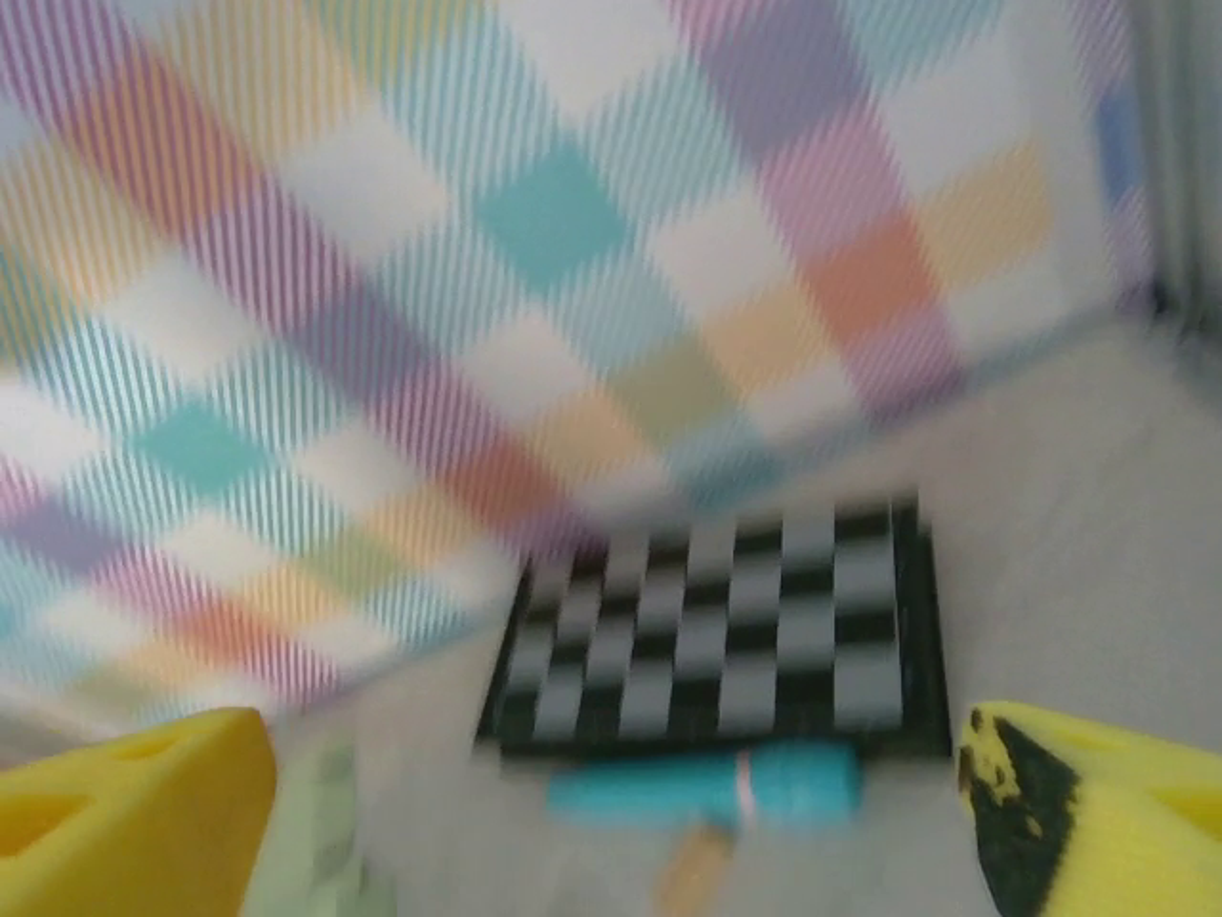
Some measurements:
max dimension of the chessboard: 34.8 centimetres.
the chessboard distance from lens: 54.6 centimetres.
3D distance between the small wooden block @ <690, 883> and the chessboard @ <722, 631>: 16.6 centimetres.
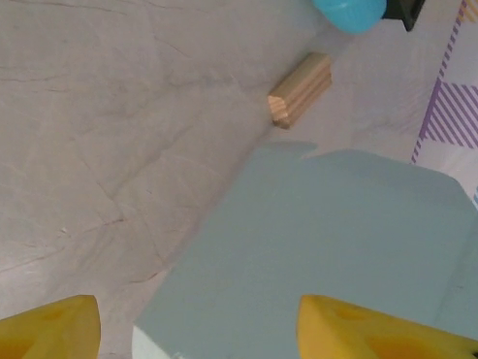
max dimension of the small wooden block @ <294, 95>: 6.4 centimetres.
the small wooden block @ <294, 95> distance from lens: 27.3 centimetres.
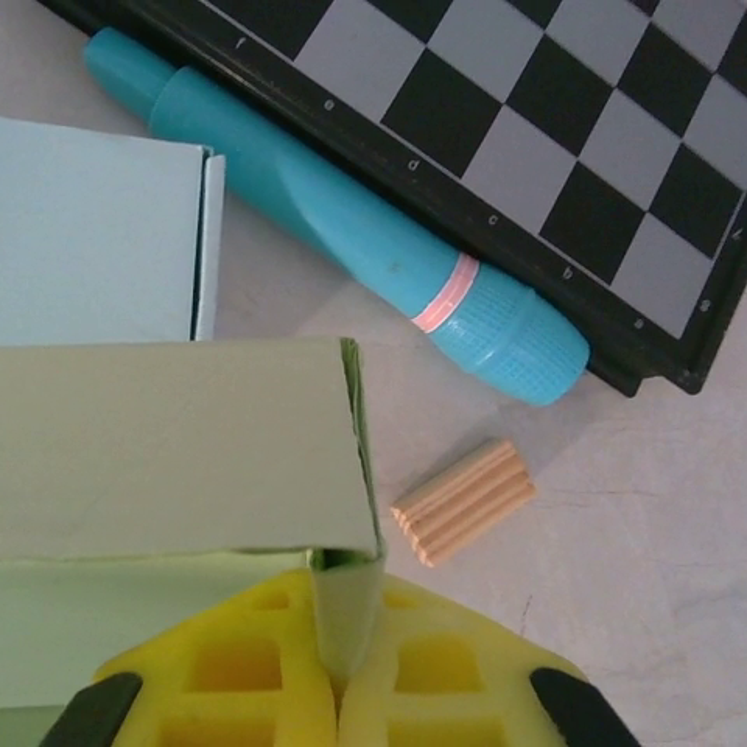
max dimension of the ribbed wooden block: 6.2 centimetres.
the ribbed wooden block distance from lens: 26.3 centimetres.
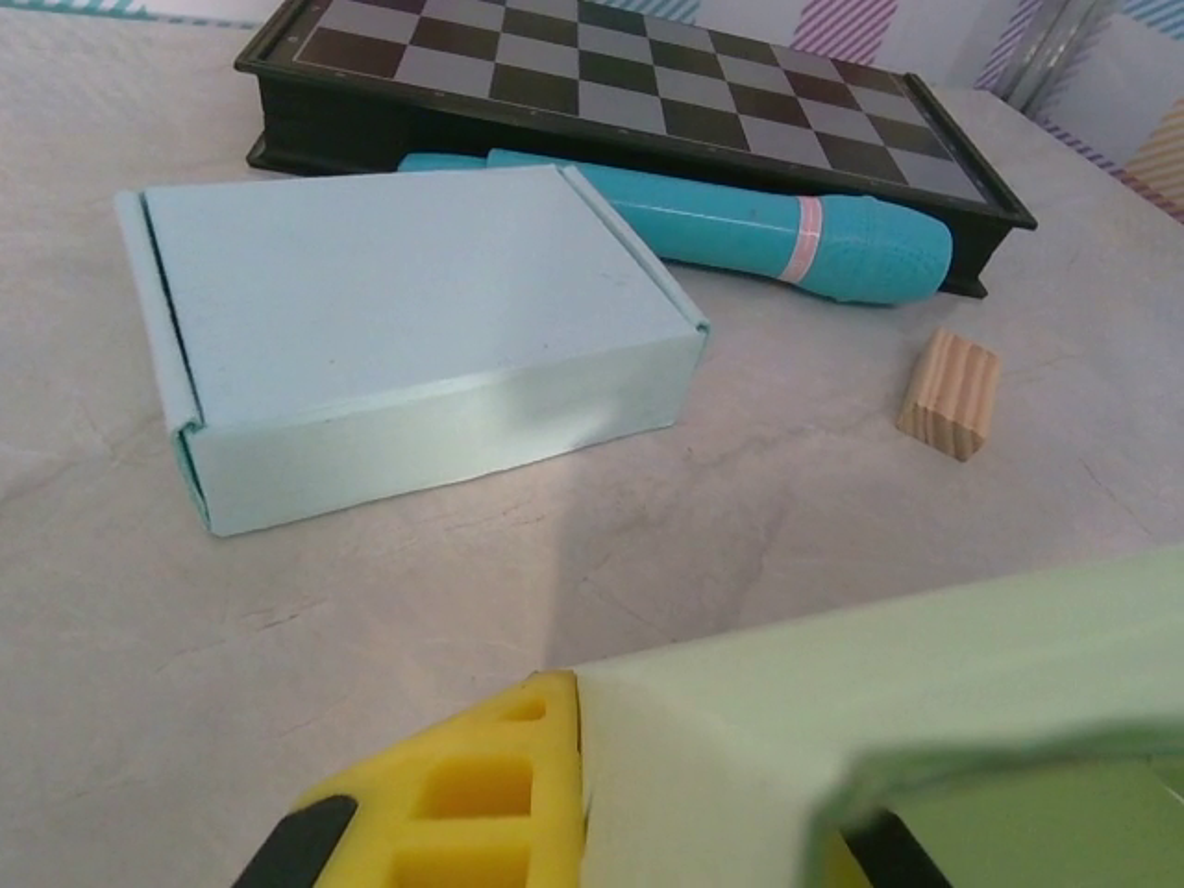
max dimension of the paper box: 15.4 centimetres.
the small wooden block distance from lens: 27.1 centimetres.
